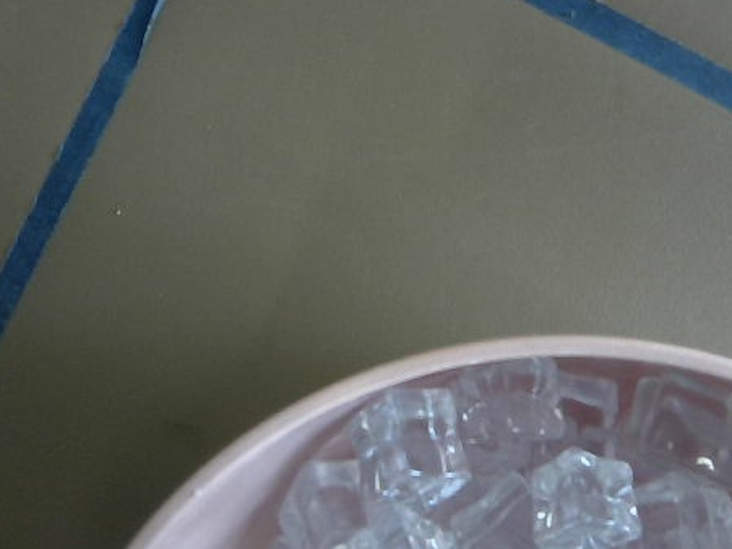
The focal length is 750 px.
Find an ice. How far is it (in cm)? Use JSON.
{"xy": [583, 497], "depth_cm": 17.4}
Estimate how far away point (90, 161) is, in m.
0.235
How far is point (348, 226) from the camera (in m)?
0.233
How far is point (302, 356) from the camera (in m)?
0.236
